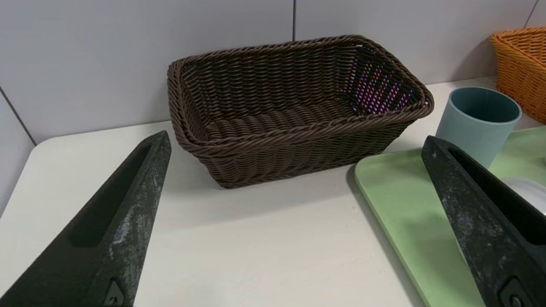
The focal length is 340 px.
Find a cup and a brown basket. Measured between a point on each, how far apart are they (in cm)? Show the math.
Cup: at (467, 121), depth ≈ 35.0 cm
Brown basket: at (289, 108), depth ≈ 53.4 cm
Gap in the image plane ≈ 17.8 cm
Depth gap = 53.4 - 35.0 = 18.4 cm
Distance = √(gap in the image plane² + depth gap²) = √(17.8² + 18.4²) = 25.6 cm
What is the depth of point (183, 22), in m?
0.441
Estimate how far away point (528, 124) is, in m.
0.511
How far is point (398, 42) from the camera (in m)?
0.532
